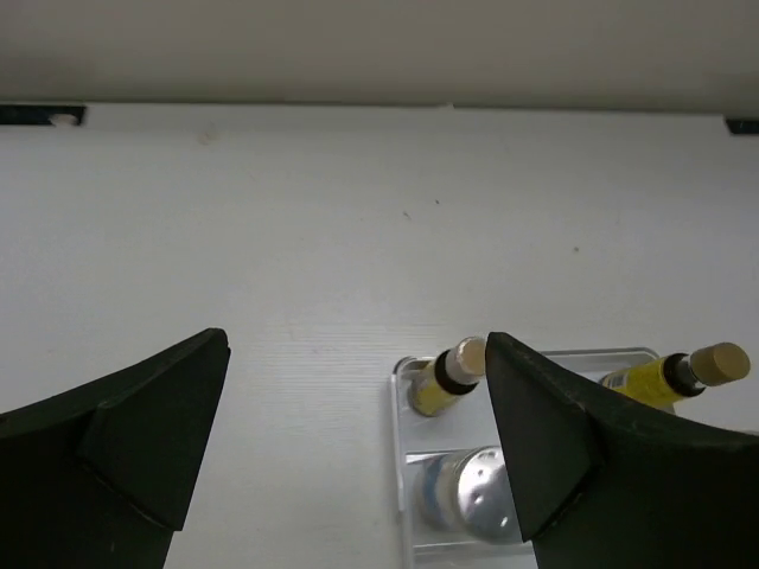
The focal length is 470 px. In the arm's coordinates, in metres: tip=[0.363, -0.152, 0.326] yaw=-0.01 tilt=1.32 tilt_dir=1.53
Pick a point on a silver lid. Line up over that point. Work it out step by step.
Silver lid: pixel (483, 492)
Going straight down, the gripper lands at: (329, 448)
Gap right in the image ≈ 0.091 m
Gap up in the image ≈ -0.041 m
Image right, in the arm's axes = (cos(yaw), sin(yaw)) = (cos(-0.01), sin(-0.01)) = (1.000, -0.010)
Image up, in the arm's axes = (-sin(yaw), cos(yaw)) = (0.010, 1.000)
Move = gap right * image right + gap up * image up = 0.091 * (1.000, -0.010) + (-0.041) * (0.010, 1.000) = (0.091, -0.042) m
Goal = tip + move = (0.363, -0.152) + (0.091, -0.042) = (0.454, -0.194) m
Distance to move = sqrt(0.091^2 + (-0.042)^2) = 0.100 m
Lined up to begin with (within 0.02 m)? 0.100 >= 0.02, so no
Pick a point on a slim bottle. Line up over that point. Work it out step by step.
Slim bottle: pixel (673, 378)
Going straight down, the gripper lands at: (329, 448)
Gap right in the image ≈ 0.273 m
Gap up in the image ≈ 0.045 m
Image right, in the arm's axes = (cos(yaw), sin(yaw)) = (cos(-0.01), sin(-0.01)) = (1.000, -0.010)
Image up, in the arm's axes = (-sin(yaw), cos(yaw)) = (0.010, 1.000)
Move = gap right * image right + gap up * image up = 0.273 * (1.000, -0.010) + 0.045 * (0.010, 1.000) = (0.273, 0.042) m
Goal = tip + move = (0.363, -0.152) + (0.273, 0.042) = (0.636, -0.110) m
Distance to move = sqrt(0.273^2 + 0.042^2) = 0.276 m
Lined up to begin with (within 0.02 m)? 0.276 >= 0.02, so no
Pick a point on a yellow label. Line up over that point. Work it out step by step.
Yellow label: pixel (644, 384)
Going straight down, the gripper lands at: (329, 448)
Gap right in the image ≈ 0.269 m
Gap up in the image ≈ 0.048 m
Image right, in the arm's axes = (cos(yaw), sin(yaw)) = (cos(-0.01), sin(-0.01)) = (1.000, -0.010)
Image up, in the arm's axes = (-sin(yaw), cos(yaw)) = (0.010, 1.000)
Move = gap right * image right + gap up * image up = 0.269 * (1.000, -0.010) + 0.048 * (0.010, 1.000) = (0.269, 0.045) m
Goal = tip + move = (0.363, -0.152) + (0.269, 0.045) = (0.632, -0.107) m
Distance to move = sqrt(0.269^2 + 0.045^2) = 0.273 m
Lined up to begin with (within 0.02 m)? 0.273 >= 0.02, so no
